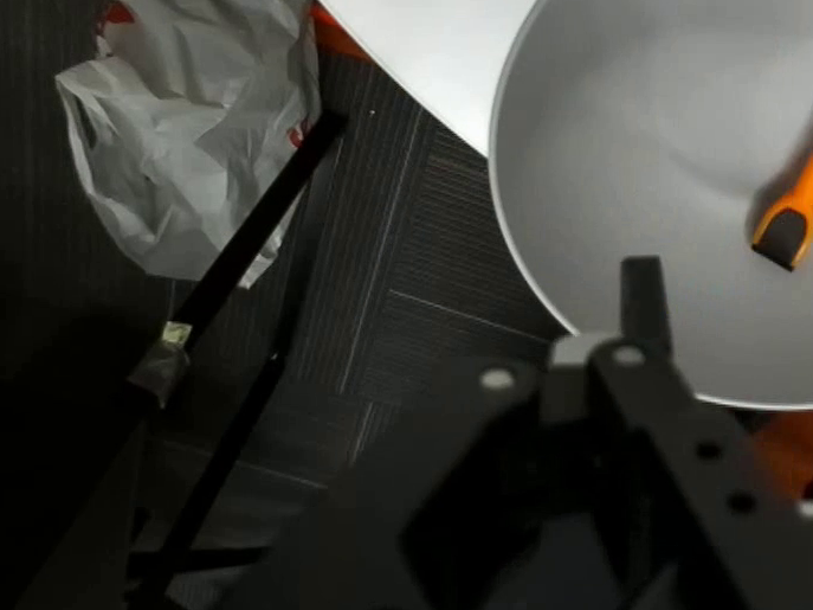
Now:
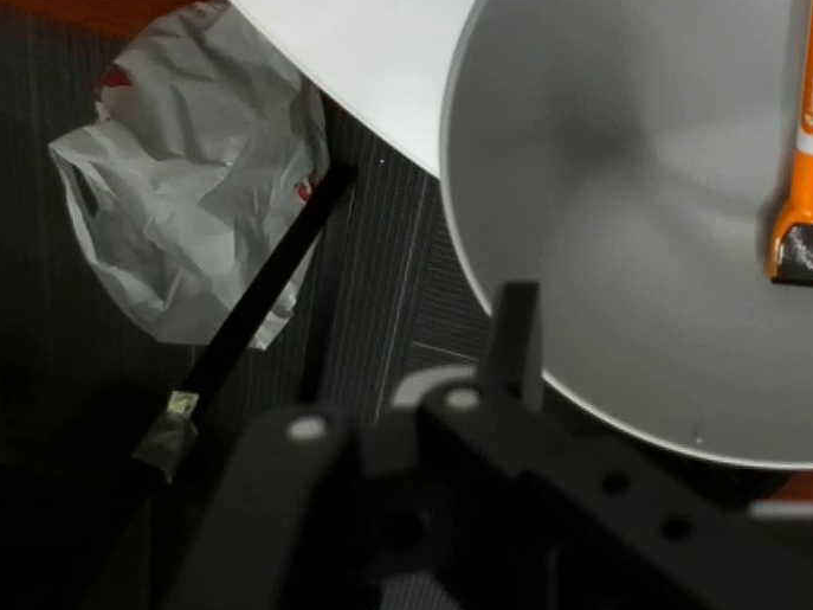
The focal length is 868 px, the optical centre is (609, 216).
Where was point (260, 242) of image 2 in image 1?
[251, 183]
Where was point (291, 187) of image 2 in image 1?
[284, 132]
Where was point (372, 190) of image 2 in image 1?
[360, 140]
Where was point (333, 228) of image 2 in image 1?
[320, 174]
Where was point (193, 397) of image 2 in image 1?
[187, 328]
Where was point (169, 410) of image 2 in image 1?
[163, 339]
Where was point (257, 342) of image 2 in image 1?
[244, 281]
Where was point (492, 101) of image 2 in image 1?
[533, 85]
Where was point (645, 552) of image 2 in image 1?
on the gripper
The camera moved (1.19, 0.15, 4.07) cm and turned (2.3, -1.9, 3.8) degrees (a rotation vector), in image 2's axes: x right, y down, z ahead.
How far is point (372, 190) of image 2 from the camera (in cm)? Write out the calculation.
Match in image 1: (360, 140)
Lens distortion: small
With the camera's turn undone = (360, 140) rotated by (-2.3, 1.9, -3.8) degrees = (388, 191)
Parallax in x = 388 - 372 = 16 px
Pixels from centre = 388 - 609 = -221 px
Depth = (focal length * move right - pixels from centre * move ahead) / parallax = (868 * 1.19 - (-221) * 4.07) / 16 = (1032.92 - (-899.47)) / 16 = 1932.39 / 16 = 120.8 cm
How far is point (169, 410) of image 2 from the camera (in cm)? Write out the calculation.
Match in image 1: (163, 339)
Lens distortion: small
With the camera's turn undone = (163, 339) rotated by (-2.3, 1.9, -3.8) degrees = (206, 401)
Parallax in x = 206 - 169 = 37 px
Pixels from centre = 206 - 609 = -403 px
Depth = (focal length * move right - pixels from centre * move ahead) / parallax = (868 * 1.19 - (-403) * 4.07) / 37 = (1032.92 - (-1640.21)) / 37 = 2673.13 / 37 = 72.2 cm
